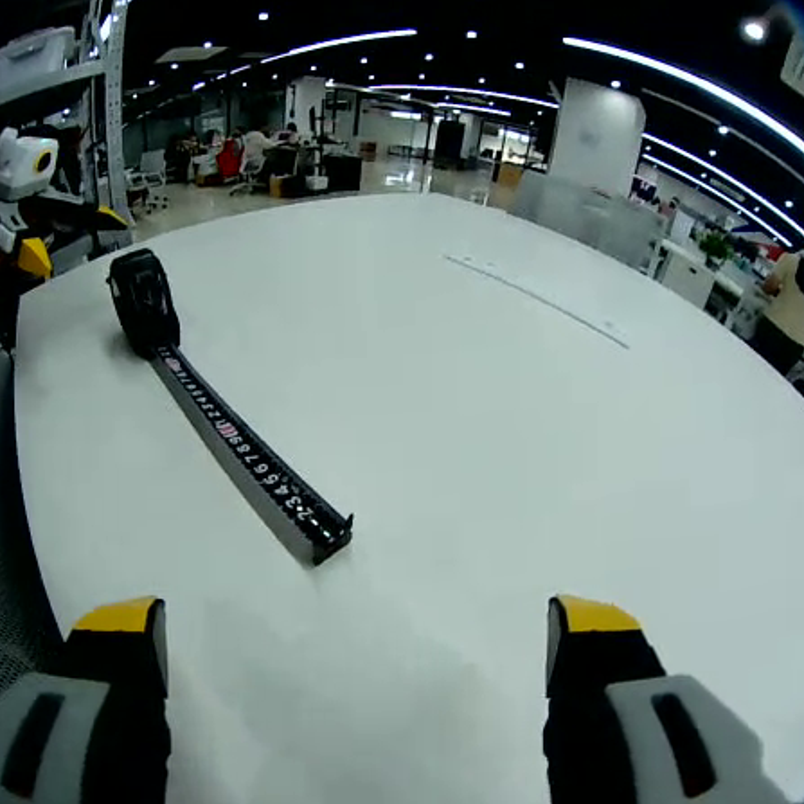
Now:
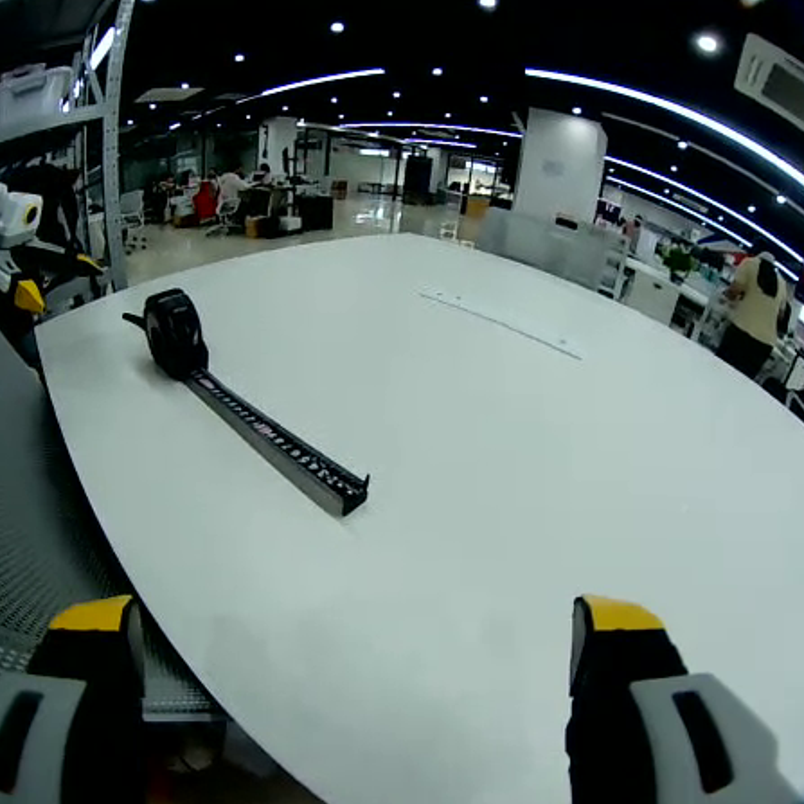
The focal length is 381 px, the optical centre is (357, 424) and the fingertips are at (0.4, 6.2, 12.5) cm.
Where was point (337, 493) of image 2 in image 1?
[309, 534]
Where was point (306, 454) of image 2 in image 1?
[276, 470]
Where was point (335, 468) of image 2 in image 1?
[310, 496]
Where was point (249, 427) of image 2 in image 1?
[211, 426]
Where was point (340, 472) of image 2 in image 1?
[317, 502]
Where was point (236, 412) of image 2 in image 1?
[199, 405]
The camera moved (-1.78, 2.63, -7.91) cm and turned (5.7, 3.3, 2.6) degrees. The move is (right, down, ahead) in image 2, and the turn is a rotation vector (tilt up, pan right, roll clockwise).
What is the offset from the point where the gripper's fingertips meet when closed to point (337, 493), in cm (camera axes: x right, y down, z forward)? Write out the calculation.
Same point in image 1: (309, 534)
Lens distortion: small
Corrected for the turn = (309, 534) rotated by (-5.7, -3.3, -2.6) degrees = (291, 580)
Parallax in y = 580 − 493 = 87 px
Pixels from centre = 580 − 424 = 156 px
Depth = (focal length × move down − pixels from centre × move ahead) ÷ parallax = (381 × 2.63 − 156 × (-7.91)) ÷ 87 = (1002.03 − (-1233.96)) ÷ 87 = 2235.99 ÷ 87 = 25.7 cm
Right of the camera ≈ -1.4 cm
Down from the camera ≈ 4.8 cm
Offset = (right, down, depth) − fingertips = (-1.4, 4.8, 25.7) − (0.4, 6.2, 12.5) = (-1.8, -1.4, 13.2) cm
Would the fingertips close on that exact spot? no
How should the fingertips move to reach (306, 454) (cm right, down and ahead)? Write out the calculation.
Same point in image 1: (276, 470)
Lens distortion: small
Corrected for the turn = (276, 470) rotated by (-5.7, -3.3, -2.6) degrees = (254, 514)
Parallax in y = 514 − 454 = 60 px
Pixels from centre = 514 − 424 = 90 px
Depth = (focal length × move down − pixels from centre × move ahead) ÷ parallax = (381 × 2.63 − 90 × (-7.91)) ÷ 60 = (1002.03 − (-711.9)) ÷ 60 = 1713.93 ÷ 60 = 28.6 cm
Right of the camera = (x − centre x) × depth ÷ focal length = (306 − 357) × 28.6 ÷ 381 = -3.8 cm
Down from the camera = (y − centre y) × depth ÷ focal length = (454 − 424) × 28.6 ÷ 381 = 2.3 cm
Offset = (right, down, depth) − fingertips = (-3.8, 2.3, 28.6) − (0.4, 6.2, 12.5) = (-4.2, -3.9, 16.1) cm
Would the fingertips close on that exact spot? no
